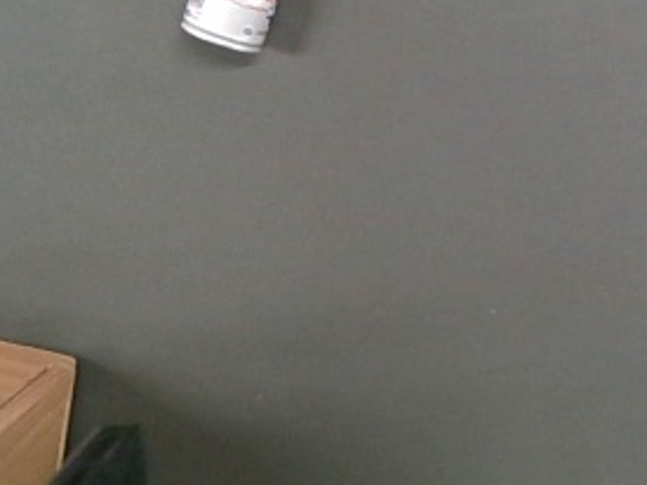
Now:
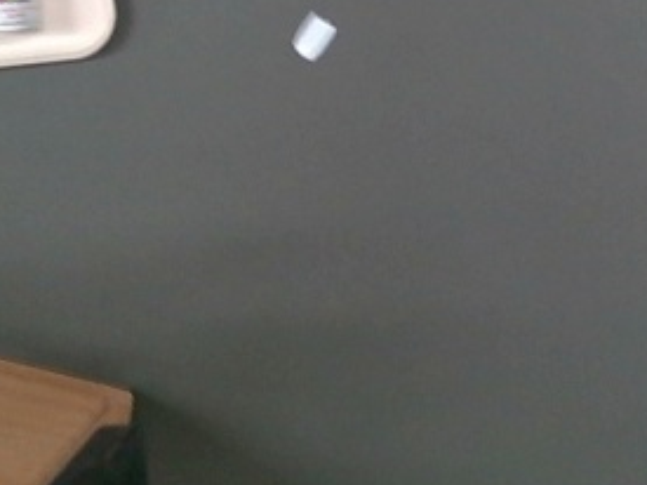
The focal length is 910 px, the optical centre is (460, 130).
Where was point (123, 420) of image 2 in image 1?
[65, 385]
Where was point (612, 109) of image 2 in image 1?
[589, 15]
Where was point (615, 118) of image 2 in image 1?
[592, 26]
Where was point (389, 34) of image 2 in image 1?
out of view
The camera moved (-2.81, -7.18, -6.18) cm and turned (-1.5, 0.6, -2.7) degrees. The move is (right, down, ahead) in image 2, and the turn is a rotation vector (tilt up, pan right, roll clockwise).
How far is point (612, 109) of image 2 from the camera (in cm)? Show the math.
Match in image 1: (589, 15)
Lens distortion: small
Corrected for the turn = (589, 15) rotated by (1.5, -0.6, 2.7) degrees = (586, -3)
Disparity in y = -3 - 109 = -112 px
Pixels from centre = -3 - 130 = -133 px
Depth = (focal length * move down - pixels from centre * move ahead) / disparity = (910 * (-7.18) - (-133) * (-6.18)) / (-112) = (-6533.8 - 821.94) / (-112) = -7355.74 / (-112) = 65.7 cm
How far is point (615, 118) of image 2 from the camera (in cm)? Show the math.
Match in image 1: (592, 26)
Lens distortion: small
Corrected for the turn = (592, 26) rotated by (1.5, -0.6, 2.7) degrees = (588, 8)
Disparity in y = 8 - 118 = -110 px
Pixels from centre = 8 - 130 = -122 px
Depth = (focal length * move down - pixels from centre * move ahead) / disparity = (910 * (-7.18) - (-122) * (-6.18)) / (-110) = (-6533.8 - 753.96) / (-110) = -7287.76 / (-110) = 66.3 cm
